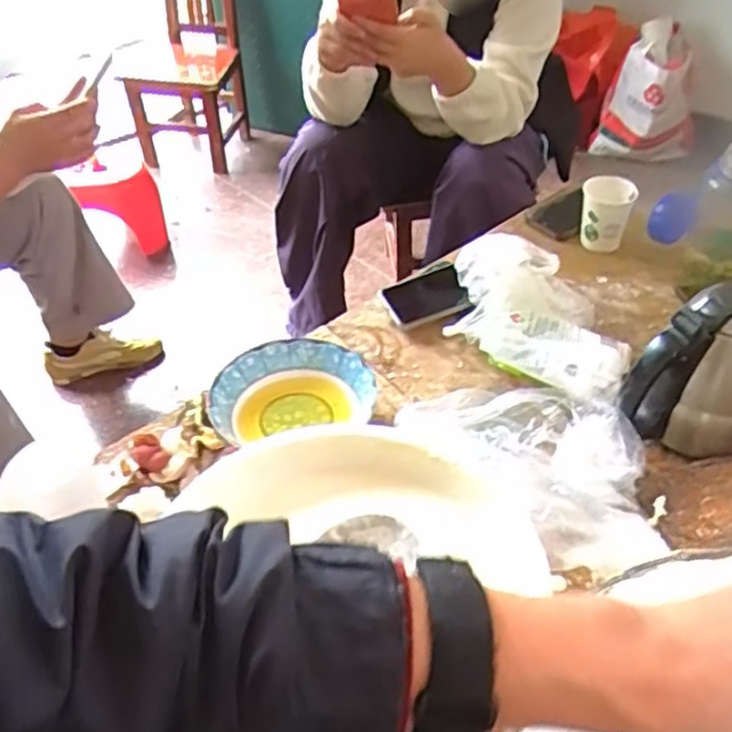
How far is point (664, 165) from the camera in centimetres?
239.4

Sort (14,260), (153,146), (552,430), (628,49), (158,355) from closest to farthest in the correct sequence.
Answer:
(552,430), (14,260), (158,355), (628,49), (153,146)

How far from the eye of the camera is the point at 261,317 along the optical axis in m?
1.72

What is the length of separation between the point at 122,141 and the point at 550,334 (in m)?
1.88

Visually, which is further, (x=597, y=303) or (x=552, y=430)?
(x=597, y=303)

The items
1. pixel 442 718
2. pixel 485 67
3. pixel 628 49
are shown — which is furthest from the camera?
pixel 628 49

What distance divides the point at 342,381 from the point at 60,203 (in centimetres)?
65.1

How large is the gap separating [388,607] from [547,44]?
3.855 feet

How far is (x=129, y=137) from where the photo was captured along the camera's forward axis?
2376 millimetres

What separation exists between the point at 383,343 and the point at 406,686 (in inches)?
26.00

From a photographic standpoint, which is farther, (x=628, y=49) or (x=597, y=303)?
(x=628, y=49)

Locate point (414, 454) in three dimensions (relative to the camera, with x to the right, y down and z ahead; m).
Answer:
(0.042, 0.076, 0.623)

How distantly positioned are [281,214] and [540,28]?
0.55 meters

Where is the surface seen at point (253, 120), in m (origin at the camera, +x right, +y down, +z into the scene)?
(-0.392, -0.855, 2.540)

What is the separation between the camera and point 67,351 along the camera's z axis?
1467 mm

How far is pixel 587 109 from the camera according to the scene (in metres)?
2.33

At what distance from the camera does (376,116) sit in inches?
51.33

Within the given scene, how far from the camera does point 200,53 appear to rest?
2.46 m

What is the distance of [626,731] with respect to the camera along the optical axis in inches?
9.68

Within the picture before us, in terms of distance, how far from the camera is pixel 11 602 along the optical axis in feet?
0.68

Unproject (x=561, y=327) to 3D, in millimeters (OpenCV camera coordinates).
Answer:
(227, -45, 847)

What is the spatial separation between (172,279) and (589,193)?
4.074ft

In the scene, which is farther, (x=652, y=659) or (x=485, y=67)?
(x=485, y=67)
